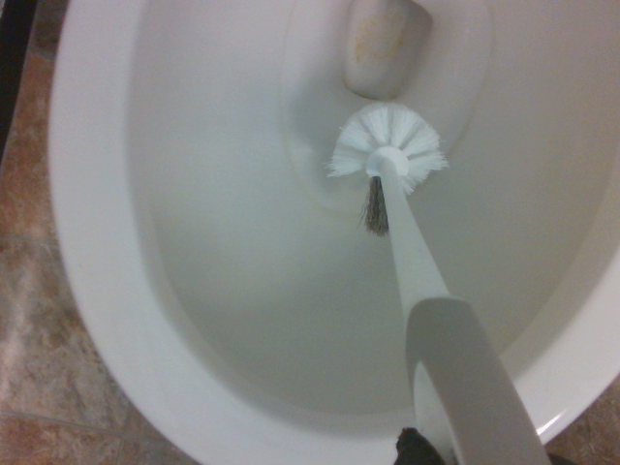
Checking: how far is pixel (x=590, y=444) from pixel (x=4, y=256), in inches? 27.2
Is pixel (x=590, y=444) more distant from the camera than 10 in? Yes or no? Yes.
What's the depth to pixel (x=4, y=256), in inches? 22.5
